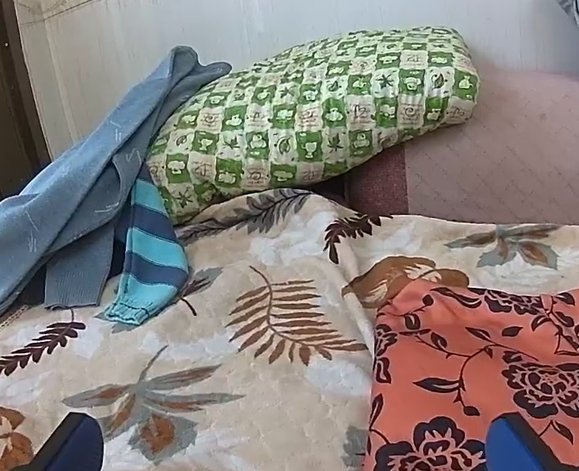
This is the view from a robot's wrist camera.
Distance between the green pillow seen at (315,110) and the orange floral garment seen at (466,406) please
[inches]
18.2 inches.
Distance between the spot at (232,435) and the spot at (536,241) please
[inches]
18.4 inches.
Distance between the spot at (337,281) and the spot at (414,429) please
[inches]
9.8 inches.
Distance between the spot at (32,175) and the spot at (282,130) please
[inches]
33.2 inches.
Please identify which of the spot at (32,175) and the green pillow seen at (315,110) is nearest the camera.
The green pillow seen at (315,110).
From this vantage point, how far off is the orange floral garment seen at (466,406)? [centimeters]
29.2 centimeters.
